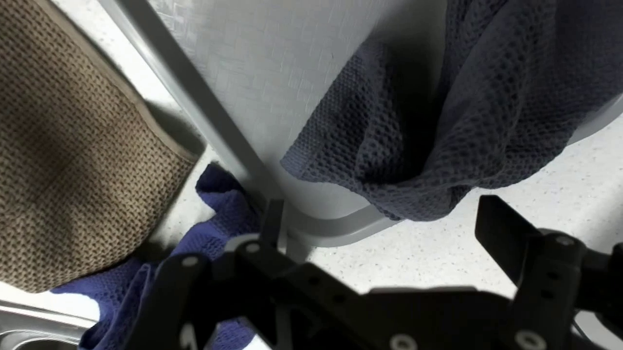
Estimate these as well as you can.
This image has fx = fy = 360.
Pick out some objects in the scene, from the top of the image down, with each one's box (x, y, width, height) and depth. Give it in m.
1. brown woven cloth: [0, 0, 195, 292]; 0.263 m
2. dark gray cloth: [281, 0, 342, 221]; 0.171 m
3. gray plastic tray: [100, 0, 346, 246]; 0.254 m
4. blue cloth: [52, 164, 207, 186]; 0.288 m

